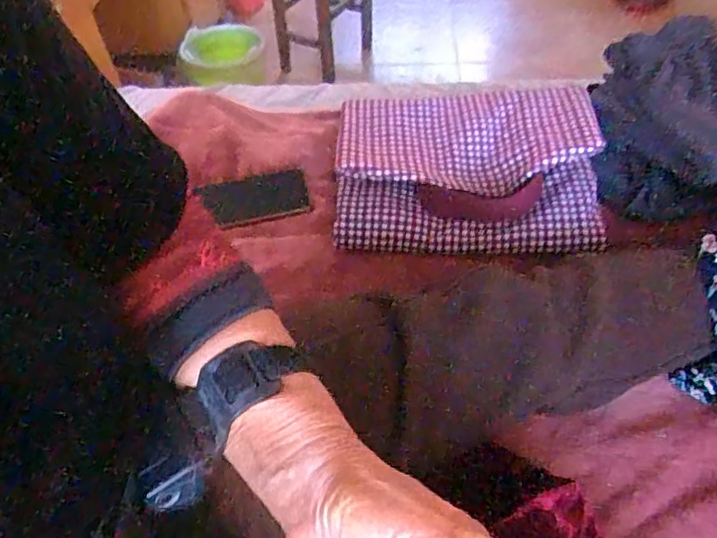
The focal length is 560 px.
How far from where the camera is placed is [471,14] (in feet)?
7.289

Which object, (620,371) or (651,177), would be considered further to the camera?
(651,177)

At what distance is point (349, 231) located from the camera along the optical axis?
0.687 m

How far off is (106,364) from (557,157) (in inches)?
21.33

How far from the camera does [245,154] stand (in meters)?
0.805

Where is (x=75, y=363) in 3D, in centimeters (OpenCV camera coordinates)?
(-14.2, 4.7, 27.9)

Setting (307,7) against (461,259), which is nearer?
(461,259)

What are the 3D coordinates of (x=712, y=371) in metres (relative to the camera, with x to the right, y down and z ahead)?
(0.340, 0.098, 0.534)

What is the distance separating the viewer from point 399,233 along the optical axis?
2.218 ft

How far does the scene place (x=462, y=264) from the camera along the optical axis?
0.650 m

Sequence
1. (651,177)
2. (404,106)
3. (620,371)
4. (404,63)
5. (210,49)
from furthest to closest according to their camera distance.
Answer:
(404,63), (210,49), (404,106), (651,177), (620,371)

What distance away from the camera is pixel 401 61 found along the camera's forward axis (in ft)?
7.356

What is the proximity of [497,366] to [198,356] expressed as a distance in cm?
34.4

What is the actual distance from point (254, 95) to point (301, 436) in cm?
78.5

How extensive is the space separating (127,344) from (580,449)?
41.4 cm

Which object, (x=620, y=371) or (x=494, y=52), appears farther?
(x=494, y=52)

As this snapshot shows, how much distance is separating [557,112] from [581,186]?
10.2 centimetres

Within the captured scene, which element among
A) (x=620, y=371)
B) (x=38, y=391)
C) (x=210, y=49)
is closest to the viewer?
(x=38, y=391)

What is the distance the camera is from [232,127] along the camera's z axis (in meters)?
0.832

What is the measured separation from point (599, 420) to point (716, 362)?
0.426 ft

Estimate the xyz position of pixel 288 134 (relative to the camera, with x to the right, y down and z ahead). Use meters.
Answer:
(-0.104, -0.200, 0.824)

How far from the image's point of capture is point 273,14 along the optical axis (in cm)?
217.0

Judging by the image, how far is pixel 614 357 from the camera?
542 millimetres
